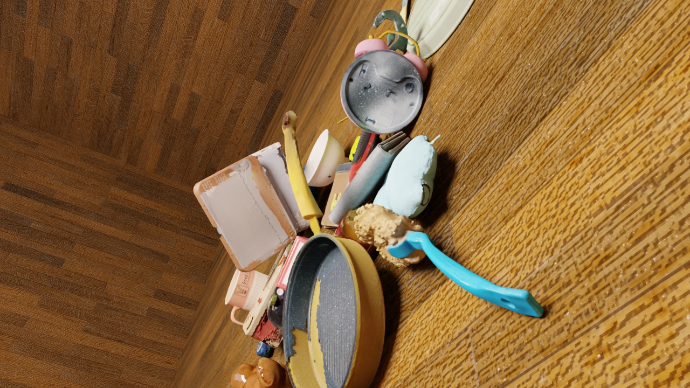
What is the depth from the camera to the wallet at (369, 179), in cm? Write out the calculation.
Edge pixels: (403, 132), (334, 226)
Actual span across the line of sight ≈ 16.1 cm
Span in pixels = √((403 − 334)² + (226 − 132)²) = 117 px
Focal length ≈ 490 px
Depth = focal length × actual span ÷ span in pixels = 490 × 16.1 ÷ 117 = 67.4 cm
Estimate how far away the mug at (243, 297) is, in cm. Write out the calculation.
Edge pixels: (254, 270), (233, 323)
Actual span across the line of sight ≈ 11.7 cm
Span in pixels = √((254 − 233)² + (323 − 270)²) = 57 px
Depth = focal length × actual span ÷ span in pixels = 490 × 11.7 ÷ 57 = 100.6 cm
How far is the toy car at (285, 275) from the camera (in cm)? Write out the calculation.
Edge pixels: (299, 235), (272, 324)
Actual span across the line of sight ≈ 15.5 cm
Span in pixels = √((299 − 272)² + (324 − 235)²) = 93 px
Depth = focal length × actual span ÷ span in pixels = 490 × 15.5 ÷ 93 = 81.7 cm
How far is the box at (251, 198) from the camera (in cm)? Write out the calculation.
Edge pixels: (229, 165), (277, 253)
Actual span across the line of sight ≈ 18.9 cm
Span in pixels = √((277 − 229)² + (253 − 165)²) = 100 px
Depth = focal length × actual span ÷ span in pixels = 490 × 18.9 ÷ 100 = 92.6 cm
